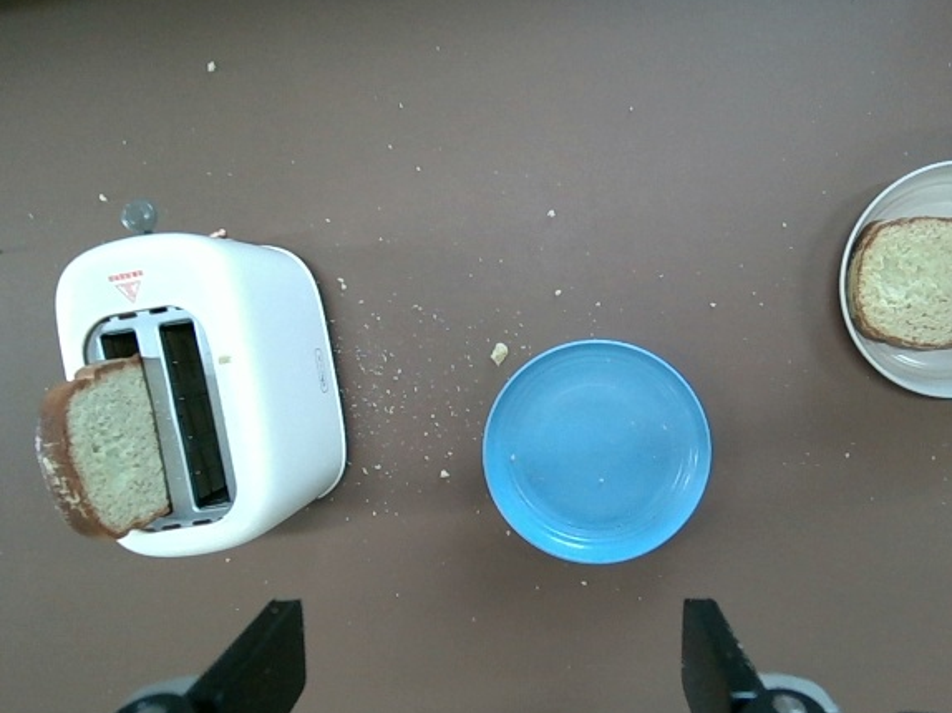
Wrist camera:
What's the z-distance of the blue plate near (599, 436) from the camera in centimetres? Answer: The blue plate sits 57.5 centimetres from the camera.
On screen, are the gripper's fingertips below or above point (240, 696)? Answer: The gripper's fingertips appear above point (240, 696) in the photo.
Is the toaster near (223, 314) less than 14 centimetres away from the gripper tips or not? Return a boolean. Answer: false
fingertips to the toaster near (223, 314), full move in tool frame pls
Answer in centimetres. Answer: Measured from the fingertips in gripper coordinates, the toaster near (223, 314) lies 19.8 centimetres to the left, 7.6 centimetres up and 26.7 centimetres forward.
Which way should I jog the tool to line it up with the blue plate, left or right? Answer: The lateral correction needed for the blue plate is to the right.
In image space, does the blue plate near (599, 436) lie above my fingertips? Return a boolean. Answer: True.
